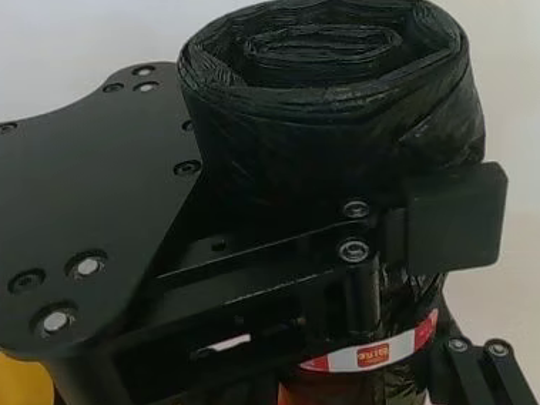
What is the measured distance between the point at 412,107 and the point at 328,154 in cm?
1.7

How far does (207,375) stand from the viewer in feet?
0.301

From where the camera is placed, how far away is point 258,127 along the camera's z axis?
97 mm

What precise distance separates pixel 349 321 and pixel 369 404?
0.054m

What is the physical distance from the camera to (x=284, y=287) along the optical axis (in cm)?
9.4

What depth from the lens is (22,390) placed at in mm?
441

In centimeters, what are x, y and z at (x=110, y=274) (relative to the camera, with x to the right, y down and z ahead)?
(-2.3, 1.0, 8.4)

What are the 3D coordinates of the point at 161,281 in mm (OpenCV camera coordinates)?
(-16, 12, 85)

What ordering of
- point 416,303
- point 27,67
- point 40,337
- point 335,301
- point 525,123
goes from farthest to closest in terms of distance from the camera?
point 27,67, point 525,123, point 416,303, point 335,301, point 40,337

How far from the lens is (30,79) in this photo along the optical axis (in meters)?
0.331

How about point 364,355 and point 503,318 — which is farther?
point 503,318

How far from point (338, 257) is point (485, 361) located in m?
0.070

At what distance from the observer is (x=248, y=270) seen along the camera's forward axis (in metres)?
0.098

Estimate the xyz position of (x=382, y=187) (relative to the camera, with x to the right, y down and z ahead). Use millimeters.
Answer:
(21, -3, 104)

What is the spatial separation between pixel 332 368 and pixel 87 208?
7.4cm

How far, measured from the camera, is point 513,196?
0.243 meters

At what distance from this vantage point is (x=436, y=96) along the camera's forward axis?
0.099 meters

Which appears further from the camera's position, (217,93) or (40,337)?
(217,93)

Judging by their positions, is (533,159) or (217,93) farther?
(533,159)

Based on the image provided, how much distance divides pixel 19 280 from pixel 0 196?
0.076 ft

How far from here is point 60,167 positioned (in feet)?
0.358

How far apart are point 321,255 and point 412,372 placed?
67mm

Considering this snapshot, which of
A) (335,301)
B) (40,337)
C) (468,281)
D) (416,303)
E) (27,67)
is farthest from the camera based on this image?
(27,67)
